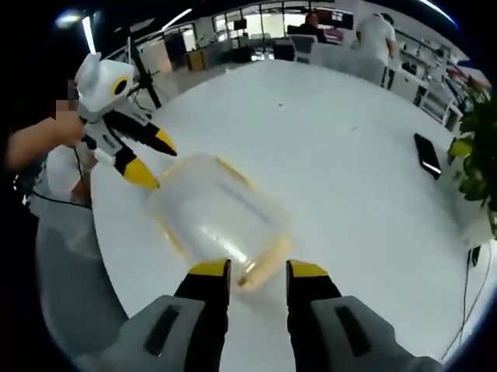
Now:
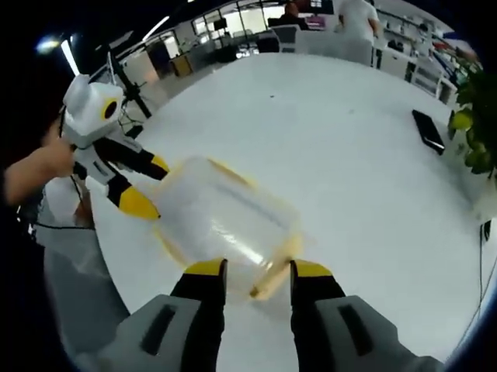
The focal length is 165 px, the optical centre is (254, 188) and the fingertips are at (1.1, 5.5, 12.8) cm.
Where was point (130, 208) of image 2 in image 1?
[133, 178]
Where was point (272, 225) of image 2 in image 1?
[266, 226]
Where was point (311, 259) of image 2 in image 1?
[306, 260]
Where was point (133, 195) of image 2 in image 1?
[137, 166]
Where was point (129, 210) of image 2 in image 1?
[132, 179]
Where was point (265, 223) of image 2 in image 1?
[260, 224]
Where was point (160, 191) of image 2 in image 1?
[164, 179]
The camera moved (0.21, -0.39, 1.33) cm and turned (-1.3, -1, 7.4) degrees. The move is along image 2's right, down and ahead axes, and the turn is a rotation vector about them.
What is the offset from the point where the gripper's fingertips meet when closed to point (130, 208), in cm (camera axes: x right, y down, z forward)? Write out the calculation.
Match in image 1: (133, 178)
Lens distortion: too large to triangulate
Estimated depth ≈ 13.5 cm
Right of the camera ≈ -13.0 cm
Down from the camera ≈ 2.1 cm
Offset = (right, down, depth) − fingertips = (-13.0, 2.1, 13.5) − (1.1, 5.5, 12.8) = (-14.1, -3.4, 0.7) cm
If I closed now, would that point be between the fingertips? no
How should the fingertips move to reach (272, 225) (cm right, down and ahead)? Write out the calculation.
Match in image 1: (266, 226)
Lens distortion: small
With the camera's turn undone = (266, 226) rotated by (1.3, 1, -7.4) degrees = (273, 220)
Disparity in y = 220 − 225 = -5 px, too small to triangulate
Estimated depth ≈ 18.7 cm
Right of the camera = (x − centre x) × depth / focal length = (272 − 254) × 18.7 / 165 = 2.0 cm
Down from the camera = (y − centre y) × depth / focal length = (225 − 188) × 18.7 / 165 = 4.2 cm
Offset = (right, down, depth) − fingertips = (2.0, 4.2, 18.7) − (1.1, 5.5, 12.8) = (0.9, -1.3, 5.9) cm
If I closed now, would that point be between the fingertips? no
